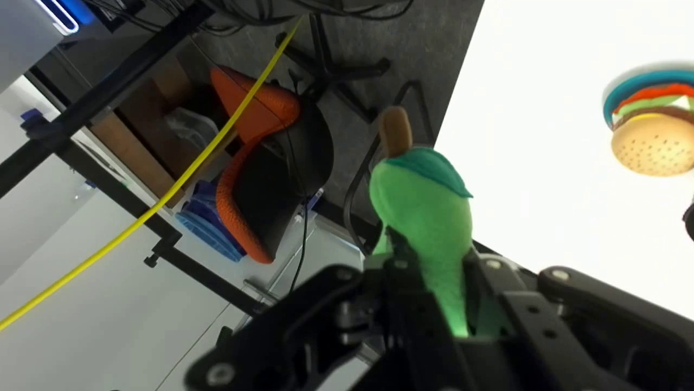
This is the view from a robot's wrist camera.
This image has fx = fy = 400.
nearer item, the point at (92, 287) vs the point at (437, 307): point at (437, 307)
Euclidean distance the point at (393, 118) to the point at (296, 54) (cm): 177
proximity winner the point at (545, 335) vs the point at (296, 54): point at (545, 335)
the point at (99, 281) depth (cm): 229
the point at (393, 118) range from camera (cm): 17
3D distance between the point at (437, 307) and the point at (25, 207) (cm): 260
